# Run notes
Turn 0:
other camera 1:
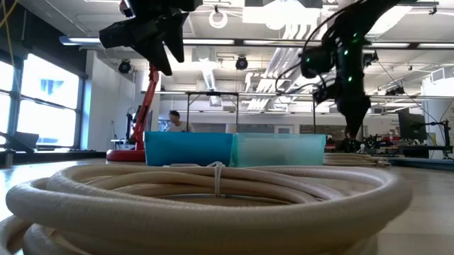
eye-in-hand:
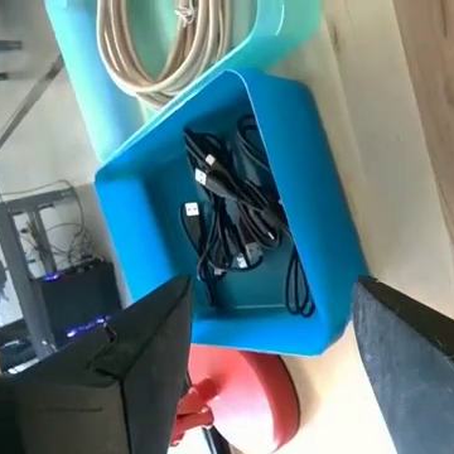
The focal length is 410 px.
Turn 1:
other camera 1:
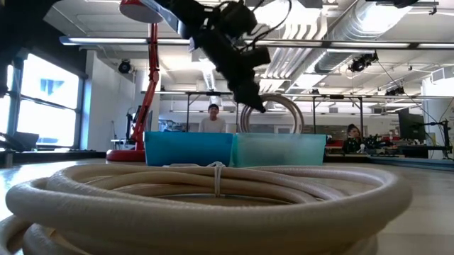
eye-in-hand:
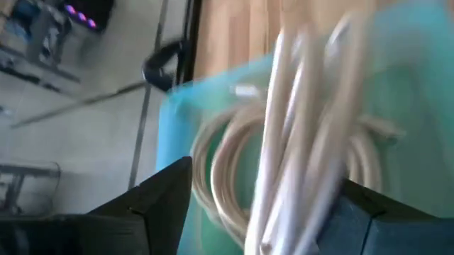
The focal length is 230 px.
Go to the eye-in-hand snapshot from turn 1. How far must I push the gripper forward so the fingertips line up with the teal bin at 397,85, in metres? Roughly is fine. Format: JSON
{"value_m": 0.10}
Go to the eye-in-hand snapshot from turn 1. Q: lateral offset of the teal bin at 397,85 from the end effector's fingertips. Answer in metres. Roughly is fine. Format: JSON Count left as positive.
{"left_m": -0.13}
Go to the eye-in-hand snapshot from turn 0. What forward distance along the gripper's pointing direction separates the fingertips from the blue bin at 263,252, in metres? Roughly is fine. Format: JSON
{"value_m": 0.23}
